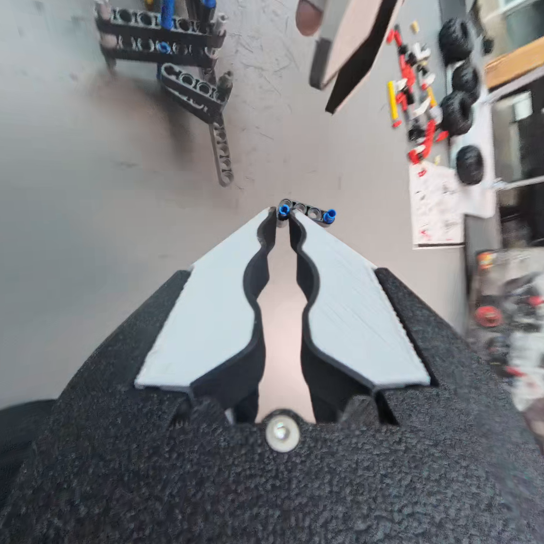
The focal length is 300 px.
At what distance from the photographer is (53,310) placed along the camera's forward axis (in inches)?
5.50

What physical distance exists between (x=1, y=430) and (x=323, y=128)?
0.259 metres

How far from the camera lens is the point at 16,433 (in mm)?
124

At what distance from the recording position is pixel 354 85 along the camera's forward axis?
142 mm

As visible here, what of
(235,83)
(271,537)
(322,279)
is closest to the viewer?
(271,537)

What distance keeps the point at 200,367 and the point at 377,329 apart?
0.143 ft

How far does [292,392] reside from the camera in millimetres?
228

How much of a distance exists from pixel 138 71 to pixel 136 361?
0.159 metres

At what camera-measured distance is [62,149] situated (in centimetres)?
13.8

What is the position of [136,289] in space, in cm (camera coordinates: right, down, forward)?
(-7.0, 0.8, 16.0)

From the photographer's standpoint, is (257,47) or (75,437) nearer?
(75,437)

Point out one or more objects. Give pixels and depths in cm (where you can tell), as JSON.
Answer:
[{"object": "short black beam", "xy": [308, 213]}, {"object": "instruction sheet", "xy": [434, 209], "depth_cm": 36.3}]

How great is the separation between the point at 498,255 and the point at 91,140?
50.3 centimetres

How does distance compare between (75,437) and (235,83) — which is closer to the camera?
(75,437)

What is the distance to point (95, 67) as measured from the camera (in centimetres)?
14.3

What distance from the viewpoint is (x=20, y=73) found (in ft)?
0.417

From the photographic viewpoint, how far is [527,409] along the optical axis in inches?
13.47

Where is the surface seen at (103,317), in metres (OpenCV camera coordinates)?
(-0.081, 0.021, 0.152)
